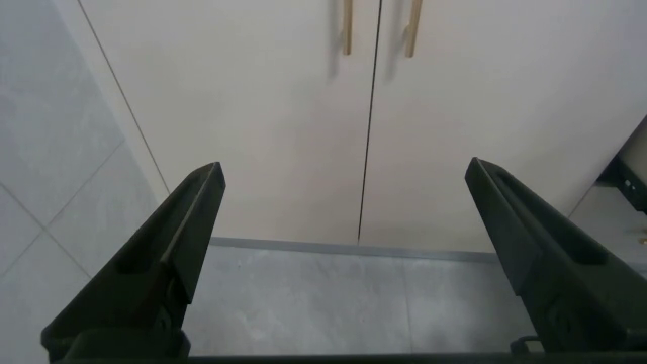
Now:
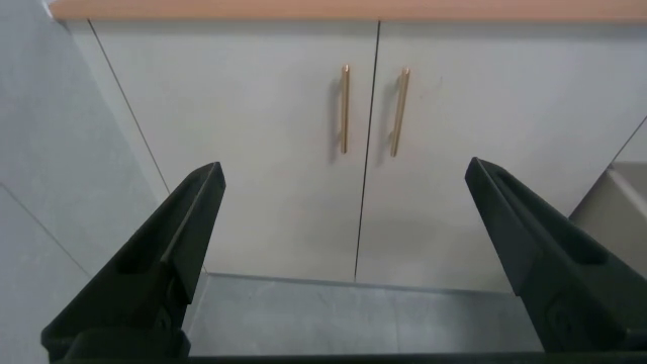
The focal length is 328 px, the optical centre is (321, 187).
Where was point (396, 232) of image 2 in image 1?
[409, 177]
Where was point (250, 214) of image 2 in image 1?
[235, 157]
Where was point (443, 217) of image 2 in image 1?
[465, 155]
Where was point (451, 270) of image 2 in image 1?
[471, 229]
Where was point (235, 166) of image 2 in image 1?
[214, 87]
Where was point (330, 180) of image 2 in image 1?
[329, 104]
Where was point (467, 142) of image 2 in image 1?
[501, 40]
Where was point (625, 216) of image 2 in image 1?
out of view
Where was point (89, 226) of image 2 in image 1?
[27, 148]
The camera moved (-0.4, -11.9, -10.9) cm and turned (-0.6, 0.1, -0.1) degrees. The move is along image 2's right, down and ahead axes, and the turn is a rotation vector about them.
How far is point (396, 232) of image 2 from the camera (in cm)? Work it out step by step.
Match in image 1: (409, 177)
Lens distortion: small
Corrected for the turn = (409, 177) rotated by (0.6, -0.1, 0.1) degrees = (408, 174)
Parallax in y = 174 − 232 = -58 px
Pixels from centre = 174 − 187 = -13 px
Depth = (focal length × move down − pixels from centre × move ahead) ÷ parallax = (328 × (-11.9) − (-13) × (-10.9)) ÷ (-58) = (-3903.2 − 141.7) ÷ (-58) = -4044.9 ÷ (-58) = 69.7 cm
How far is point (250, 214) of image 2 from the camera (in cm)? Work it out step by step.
Match in image 1: (235, 157)
Lens distortion: small
Corrected for the turn = (235, 157) rotated by (0.6, -0.1, 0.1) degrees = (234, 153)
Parallax in y = 153 − 214 = -61 px
Pixels from centre = 153 − 187 = -34 px
Depth = (focal length × move down − pixels from centre × move ahead) ÷ parallax = (328 × (-11.9) − (-34) × (-10.9)) ÷ (-61) = (-3903.2 − 370.6) ÷ (-61) = -4273.8 ÷ (-61) = 70.1 cm
